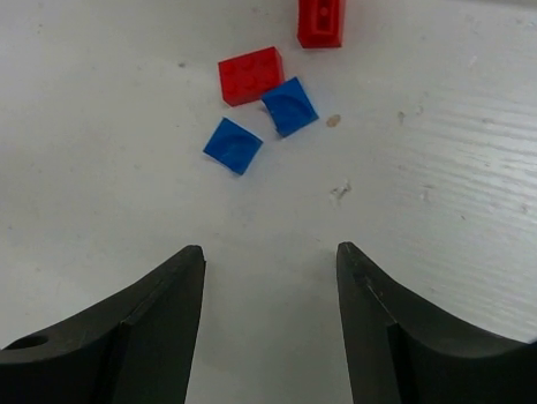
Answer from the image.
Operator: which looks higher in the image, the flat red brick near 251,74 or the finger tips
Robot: In the image, the flat red brick near 251,74 appears higher than the finger tips.
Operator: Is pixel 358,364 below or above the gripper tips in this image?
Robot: In the image, pixel 358,364 is below the gripper tips.
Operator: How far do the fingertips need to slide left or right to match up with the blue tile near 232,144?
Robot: Measured sideways from the fingers, the position of the blue tile near 232,144 is 1.5cm left.
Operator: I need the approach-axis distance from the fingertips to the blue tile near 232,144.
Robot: Along the tool axis, the blue tile near 232,144 sits beyond the tool tip by 4.5cm.
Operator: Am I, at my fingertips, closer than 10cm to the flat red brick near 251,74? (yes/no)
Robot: Yes.
